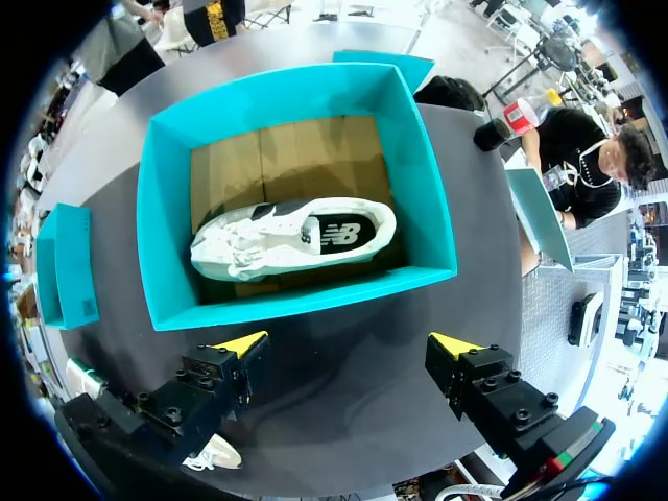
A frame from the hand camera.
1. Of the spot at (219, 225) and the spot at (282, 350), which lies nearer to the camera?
The spot at (219, 225) is closer.
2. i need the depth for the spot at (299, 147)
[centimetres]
About 33.4 cm.
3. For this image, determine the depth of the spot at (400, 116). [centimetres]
Looks like 26.1 cm.
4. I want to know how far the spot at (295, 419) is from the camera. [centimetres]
33.8 cm, roughly.
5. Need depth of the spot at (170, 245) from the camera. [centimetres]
24.2 cm or so.
